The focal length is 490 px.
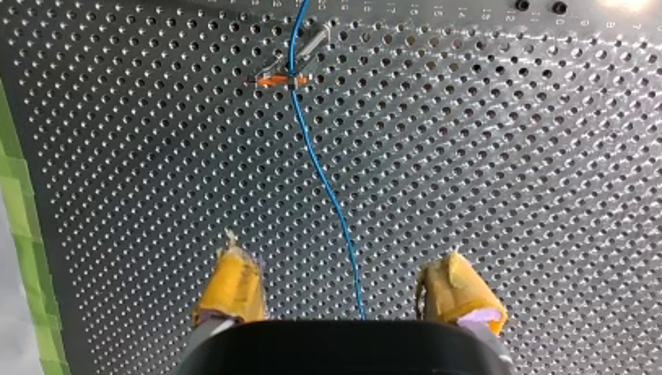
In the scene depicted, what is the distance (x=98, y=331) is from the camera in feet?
2.189

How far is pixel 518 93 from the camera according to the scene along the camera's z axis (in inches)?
17.41

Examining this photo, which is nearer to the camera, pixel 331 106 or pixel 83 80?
pixel 331 106

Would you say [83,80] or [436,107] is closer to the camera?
[436,107]

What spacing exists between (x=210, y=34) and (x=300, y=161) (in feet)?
0.479

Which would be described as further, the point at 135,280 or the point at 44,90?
the point at 135,280

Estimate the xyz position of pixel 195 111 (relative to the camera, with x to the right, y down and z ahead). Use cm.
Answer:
(-13.5, -7.7, 49.6)

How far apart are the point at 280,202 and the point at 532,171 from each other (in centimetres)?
25.8

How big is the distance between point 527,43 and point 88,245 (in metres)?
0.532

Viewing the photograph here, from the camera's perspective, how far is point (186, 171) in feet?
1.737

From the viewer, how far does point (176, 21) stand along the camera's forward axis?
1.502 ft

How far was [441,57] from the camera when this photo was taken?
0.435 metres

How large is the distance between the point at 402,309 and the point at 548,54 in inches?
12.34

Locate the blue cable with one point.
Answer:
(319, 168)

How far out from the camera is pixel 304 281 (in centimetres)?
57.3

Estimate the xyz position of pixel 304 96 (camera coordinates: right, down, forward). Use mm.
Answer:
(-25, -87, 470)

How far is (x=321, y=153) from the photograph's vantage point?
1.625ft

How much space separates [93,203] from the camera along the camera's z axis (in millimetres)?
568
